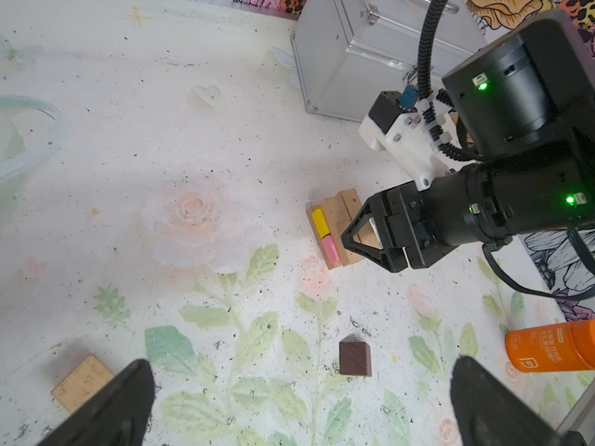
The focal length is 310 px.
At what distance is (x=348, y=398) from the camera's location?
1.083 ft

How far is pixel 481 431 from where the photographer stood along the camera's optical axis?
0.086 m

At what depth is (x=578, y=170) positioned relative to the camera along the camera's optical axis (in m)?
0.174

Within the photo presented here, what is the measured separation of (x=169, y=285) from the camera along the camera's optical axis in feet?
0.979

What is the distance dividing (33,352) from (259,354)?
175mm

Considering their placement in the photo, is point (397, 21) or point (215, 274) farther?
point (397, 21)

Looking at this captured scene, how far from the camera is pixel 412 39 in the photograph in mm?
374

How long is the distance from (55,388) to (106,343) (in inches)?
1.79

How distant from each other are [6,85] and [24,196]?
117 millimetres

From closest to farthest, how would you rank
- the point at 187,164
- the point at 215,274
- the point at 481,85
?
the point at 481,85, the point at 215,274, the point at 187,164

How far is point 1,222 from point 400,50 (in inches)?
17.64

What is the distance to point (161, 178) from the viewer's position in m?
0.333

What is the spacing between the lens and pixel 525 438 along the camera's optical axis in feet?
0.228

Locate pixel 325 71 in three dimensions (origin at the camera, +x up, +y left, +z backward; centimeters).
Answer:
(19.7, -3.8, -41.6)

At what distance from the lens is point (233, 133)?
0.394 m

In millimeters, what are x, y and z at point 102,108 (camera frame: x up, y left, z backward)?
(117, 211, -335)

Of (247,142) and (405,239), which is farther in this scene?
(247,142)
